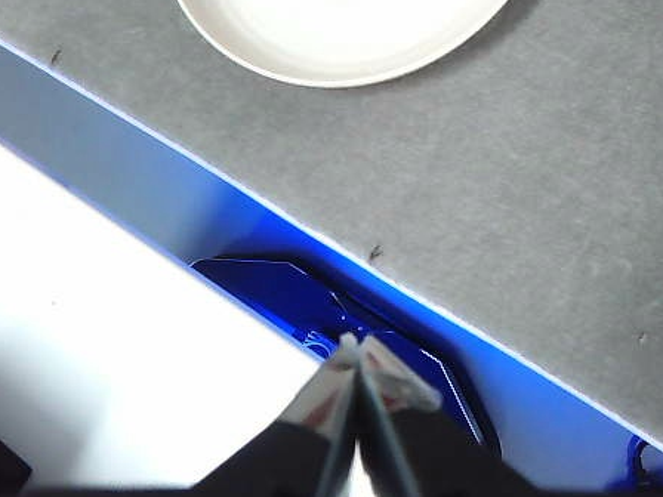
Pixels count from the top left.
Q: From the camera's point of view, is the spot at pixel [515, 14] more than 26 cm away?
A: Yes.
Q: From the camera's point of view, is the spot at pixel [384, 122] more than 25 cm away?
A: Yes.
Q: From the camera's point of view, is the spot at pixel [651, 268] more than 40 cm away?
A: No.
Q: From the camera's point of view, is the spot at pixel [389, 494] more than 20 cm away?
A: No.
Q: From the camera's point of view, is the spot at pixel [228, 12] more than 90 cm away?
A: No.
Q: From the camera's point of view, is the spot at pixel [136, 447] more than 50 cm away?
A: No.
